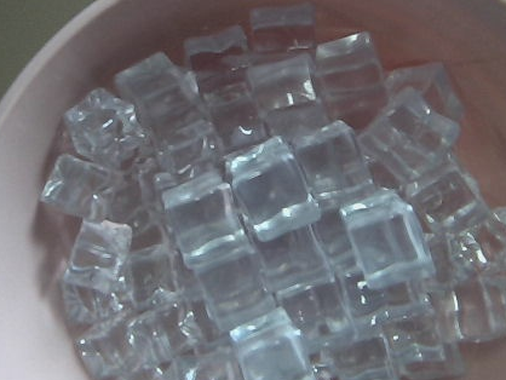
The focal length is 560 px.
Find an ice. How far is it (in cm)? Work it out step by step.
Location: (269, 345)
Endpoints: (243, 373), (305, 352)
Size in the image = sqrt((305 - 243)**2 + (373 - 352)**2) = 65 px
Physical size ~ 2.3 cm
Distance = focal length * physical size / size in the image = 560 * 2.3 / 65 = 19.8 cm
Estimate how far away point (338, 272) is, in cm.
19.9
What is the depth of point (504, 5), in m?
0.156
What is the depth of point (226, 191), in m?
0.198
